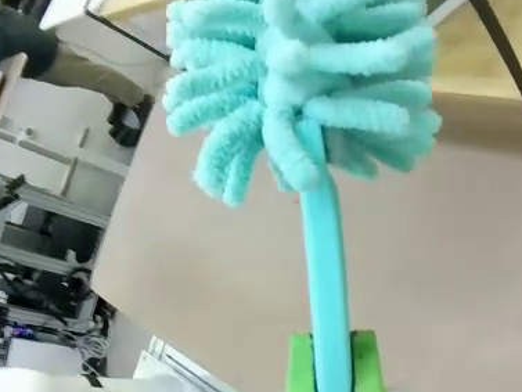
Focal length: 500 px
Is the point at <59, 110> less than 6000 mm from the camera? True or false? True
Is the duster @ <304, 37> less than 180 mm from the camera? True or false? True
Is the point at <66, 380> less than 1000 mm from the camera? True or false? True
Is the point at <46, 218> less than 4000 mm from the camera? True or false? True
Is the shelf @ <497, 37> less than 100 mm from the camera? True or false? False
Is the point at <104, 190> less than 3600 mm from the camera? True or false? True
Depth of the point at <477, 173> from the viewer? A rough figure will do. Around 518 mm
